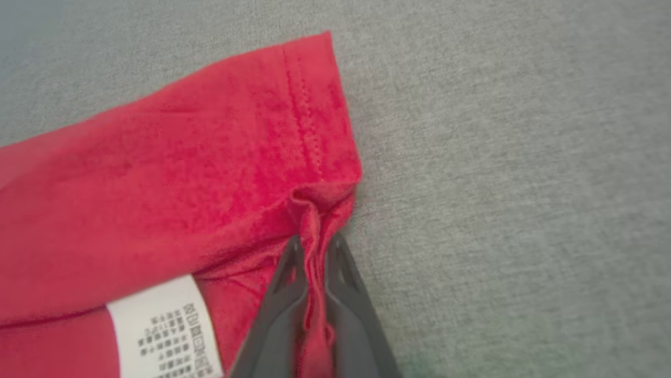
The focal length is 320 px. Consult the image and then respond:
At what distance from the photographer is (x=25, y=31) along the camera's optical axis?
19.3cm

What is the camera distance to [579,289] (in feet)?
0.28

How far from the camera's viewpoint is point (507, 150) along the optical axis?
10.9 centimetres

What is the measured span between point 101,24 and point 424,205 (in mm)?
207

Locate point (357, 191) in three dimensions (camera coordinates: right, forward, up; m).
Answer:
(0.007, 0.106, -0.001)

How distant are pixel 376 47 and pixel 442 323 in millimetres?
109

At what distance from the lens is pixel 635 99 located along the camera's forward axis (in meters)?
0.12

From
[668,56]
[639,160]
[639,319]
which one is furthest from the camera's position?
[668,56]

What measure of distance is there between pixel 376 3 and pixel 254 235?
0.12 m

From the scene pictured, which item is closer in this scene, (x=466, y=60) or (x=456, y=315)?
(x=456, y=315)

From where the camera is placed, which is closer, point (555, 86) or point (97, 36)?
point (555, 86)

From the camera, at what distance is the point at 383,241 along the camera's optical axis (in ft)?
0.32

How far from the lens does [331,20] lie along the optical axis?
0.15 m

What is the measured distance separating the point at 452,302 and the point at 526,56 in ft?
0.32

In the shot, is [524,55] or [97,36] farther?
[97,36]

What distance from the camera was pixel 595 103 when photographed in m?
0.12

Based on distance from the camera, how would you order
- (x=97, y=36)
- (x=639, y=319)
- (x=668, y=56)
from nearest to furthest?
(x=639, y=319) < (x=668, y=56) < (x=97, y=36)

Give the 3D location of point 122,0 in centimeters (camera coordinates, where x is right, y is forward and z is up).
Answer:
(-13.1, 19.4, 11.6)

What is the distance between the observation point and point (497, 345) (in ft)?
0.27

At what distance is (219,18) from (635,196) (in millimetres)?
184

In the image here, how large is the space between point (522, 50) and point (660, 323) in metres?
0.10

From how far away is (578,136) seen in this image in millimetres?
109

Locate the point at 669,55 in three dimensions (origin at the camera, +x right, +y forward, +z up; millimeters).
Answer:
(121, 124, 49)
